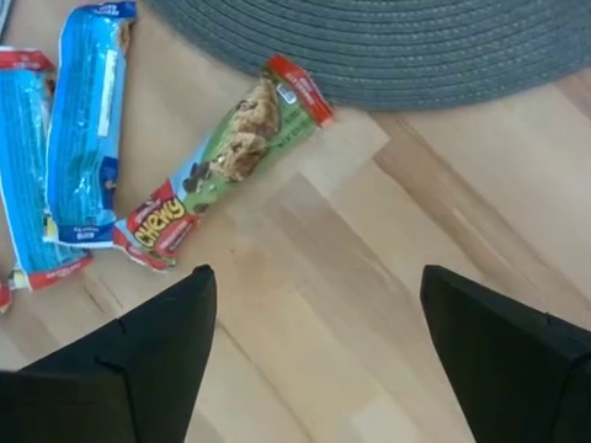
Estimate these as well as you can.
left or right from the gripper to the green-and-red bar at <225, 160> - left
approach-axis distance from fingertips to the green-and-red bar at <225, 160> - 9.0 centimetres
